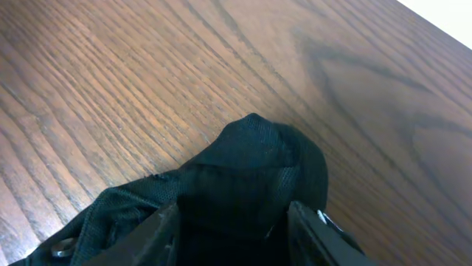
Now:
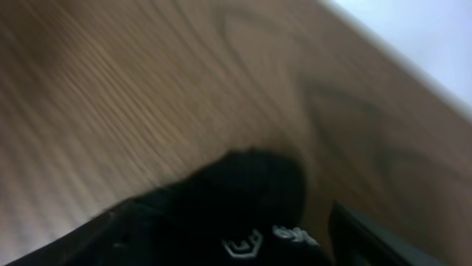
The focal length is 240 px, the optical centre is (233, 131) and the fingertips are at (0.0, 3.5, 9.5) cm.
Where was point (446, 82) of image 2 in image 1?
out of view
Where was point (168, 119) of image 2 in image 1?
[161, 99]
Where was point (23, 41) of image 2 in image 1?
out of view
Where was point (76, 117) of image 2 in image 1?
[59, 103]
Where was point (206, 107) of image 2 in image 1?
[203, 83]
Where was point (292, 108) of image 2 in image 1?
[299, 79]
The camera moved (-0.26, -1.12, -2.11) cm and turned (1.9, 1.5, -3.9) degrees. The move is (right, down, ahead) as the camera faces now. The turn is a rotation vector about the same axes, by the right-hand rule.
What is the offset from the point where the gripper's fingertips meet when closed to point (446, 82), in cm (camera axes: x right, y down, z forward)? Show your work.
Same point in image 1: out of view, so can't triangulate
Estimated depth ≈ 23.2 cm
Right of the camera ≈ 20.8 cm
Down from the camera ≈ -4.8 cm
Offset = (right, down, depth) - fingertips = (20.8, -4.8, 23.2) - (0.0, 3.5, 9.5) = (20.8, -8.3, 13.7) cm
Between the fingers? no
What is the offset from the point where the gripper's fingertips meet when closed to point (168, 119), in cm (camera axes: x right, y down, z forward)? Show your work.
Same point in image 1: (161, 99)
Lens distortion: small
Corrected for the turn = (161, 99) rotated by (-1.9, -1.5, 3.9) degrees = (157, 102)
Shift in y = 102 - 119 = -17 px
Pixels from centre = 102 - 131 = -29 px
Depth = (focal length · move down - pixels from centre · move ahead) / shift = (240 · (-1.12) - (-29) · (-2.11)) / (-17) = (-268.8 - 61.19) / (-17) = -329.99 / (-17) = 19.4 cm
Right of the camera = (x - centre x) · depth / focal length = (168 - 233) · 19.4 / 240 = -5.3 cm
Down from the camera = (y - centre y) · depth / focal length = (119 - 131) · 19.4 / 240 = -1.0 cm
Offset = (right, down, depth) - fingertips = (-5.3, -1.0, 19.4) - (0.0, 3.5, 9.5) = (-5.3, -4.5, 9.9) cm
Between the fingers? no
